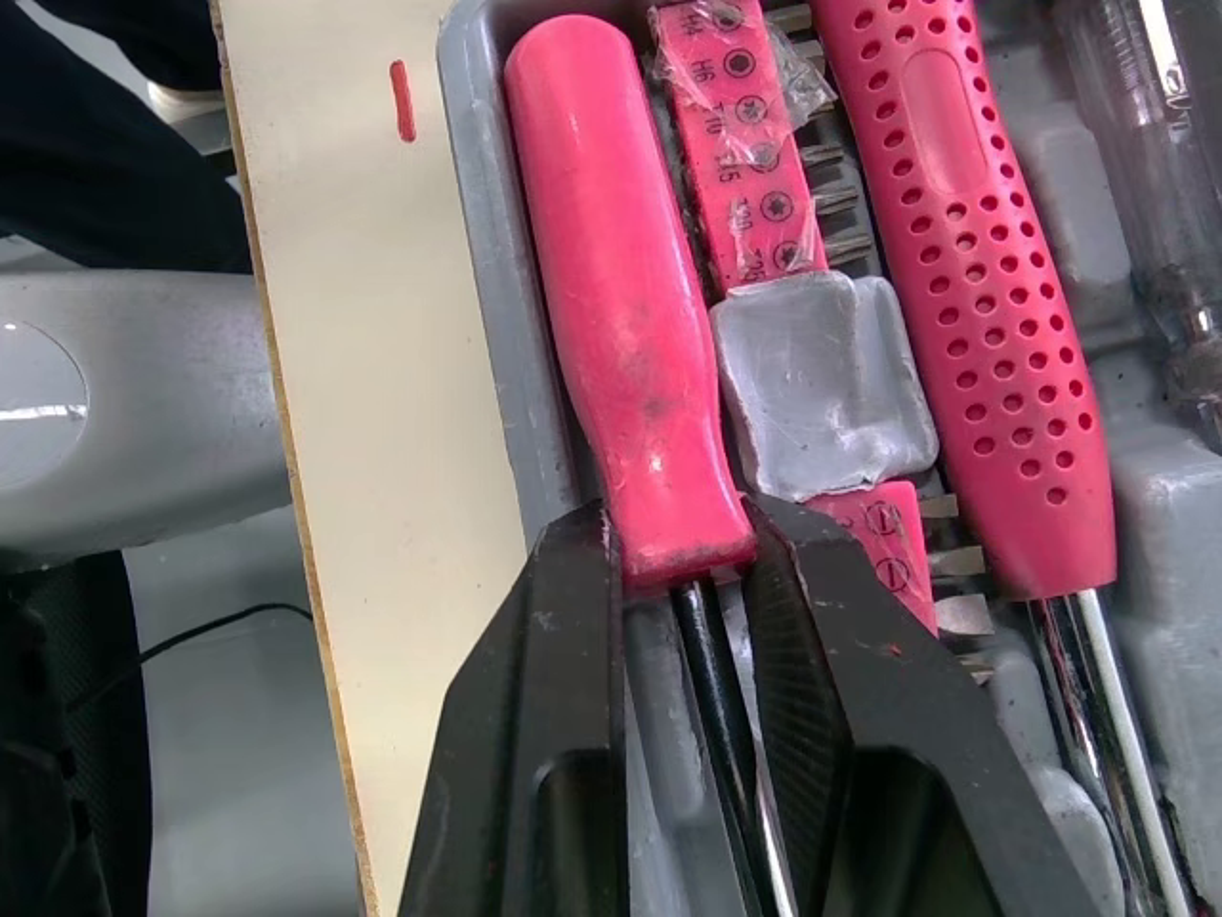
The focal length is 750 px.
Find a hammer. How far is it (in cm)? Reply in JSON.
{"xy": [623, 325], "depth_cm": 9.4}
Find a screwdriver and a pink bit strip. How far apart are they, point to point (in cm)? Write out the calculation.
Screwdriver: at (967, 287), depth ≈ 10.1 cm
Pink bit strip: at (736, 142), depth ≈ 10.4 cm
Difference in the image plane ≈ 3.8 cm
Depth difference = 10.4 - 10.1 = 0.3 cm
Distance = √(difference in the image plane² + depth difference²) = √(3.8² + 0.3²) = 3.8 cm
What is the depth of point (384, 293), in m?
0.127
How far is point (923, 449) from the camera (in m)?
0.101
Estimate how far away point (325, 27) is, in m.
0.133
